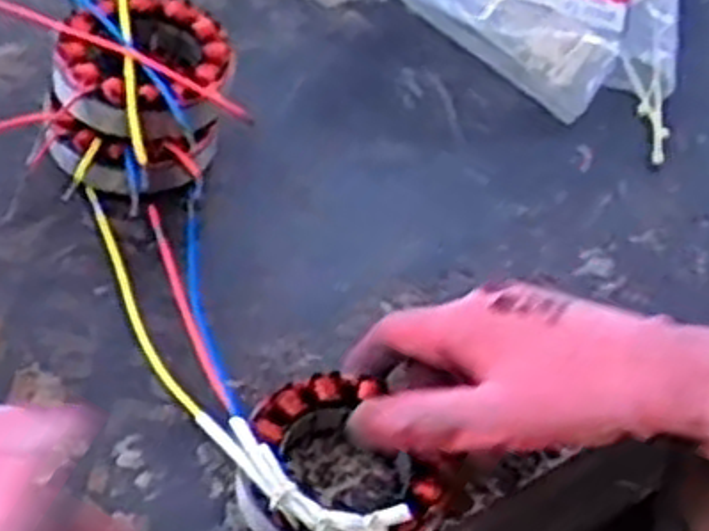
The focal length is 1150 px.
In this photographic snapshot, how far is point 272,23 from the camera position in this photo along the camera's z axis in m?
0.686

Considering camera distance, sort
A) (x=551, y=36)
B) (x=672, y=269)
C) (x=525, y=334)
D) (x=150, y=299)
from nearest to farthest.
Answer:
(x=525, y=334) < (x=150, y=299) < (x=672, y=269) < (x=551, y=36)

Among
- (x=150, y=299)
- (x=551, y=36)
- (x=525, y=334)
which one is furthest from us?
(x=551, y=36)

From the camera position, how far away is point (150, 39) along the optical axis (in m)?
0.594

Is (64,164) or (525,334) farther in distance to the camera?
(64,164)

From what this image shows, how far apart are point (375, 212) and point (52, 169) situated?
168 mm

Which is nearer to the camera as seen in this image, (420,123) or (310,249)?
(310,249)

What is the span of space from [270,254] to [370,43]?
18.3cm

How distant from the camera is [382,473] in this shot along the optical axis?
19.71 inches

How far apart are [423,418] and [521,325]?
5.4cm

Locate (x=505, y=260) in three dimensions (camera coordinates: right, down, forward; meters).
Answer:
(0.076, -0.002, 0.599)

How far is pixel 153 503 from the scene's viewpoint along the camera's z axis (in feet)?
1.557

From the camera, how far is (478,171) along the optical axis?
0.642m

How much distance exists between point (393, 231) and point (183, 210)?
108 millimetres

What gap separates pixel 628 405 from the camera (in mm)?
439

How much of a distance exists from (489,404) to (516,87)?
270 millimetres

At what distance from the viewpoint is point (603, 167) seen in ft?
2.138

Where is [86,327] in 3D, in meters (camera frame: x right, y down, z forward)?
(-0.125, 0.029, 0.524)

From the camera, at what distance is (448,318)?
47.5cm

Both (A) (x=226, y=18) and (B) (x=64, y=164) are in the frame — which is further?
(A) (x=226, y=18)

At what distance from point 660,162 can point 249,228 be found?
0.238 meters

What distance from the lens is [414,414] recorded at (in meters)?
0.452

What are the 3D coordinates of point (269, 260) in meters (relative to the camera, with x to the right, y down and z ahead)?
(-0.043, -0.002, 0.571)
